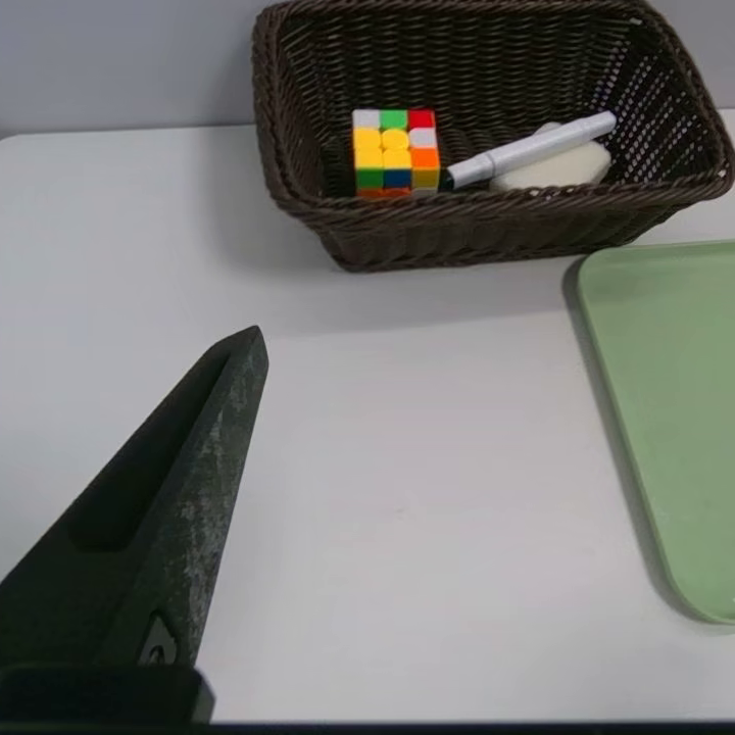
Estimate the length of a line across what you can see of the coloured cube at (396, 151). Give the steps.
Physical span ~ 5.6 cm
Opposite edges: (353, 154), (438, 150)
Span in the image = sqrt((438 - 353)**2 + (154 - 150)**2) = 85 px
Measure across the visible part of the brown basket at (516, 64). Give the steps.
Physical span ~ 29.7 cm
Opposite edges: (259, 135), (727, 135)
Span in the image = 727 - 259 = 468 px
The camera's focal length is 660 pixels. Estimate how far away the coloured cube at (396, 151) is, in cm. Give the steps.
Distance from the camera = focal length * physical span / span in the image = 660 * 5.6 / 85 = 43.5 cm
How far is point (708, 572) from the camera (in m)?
0.382
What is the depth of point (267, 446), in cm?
40.2
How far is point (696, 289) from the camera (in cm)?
49.2
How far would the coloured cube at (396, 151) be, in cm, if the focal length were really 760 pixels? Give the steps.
Distance from the camera = focal length * physical span / span in the image = 760 * 5.6 / 85 = 50.1 cm
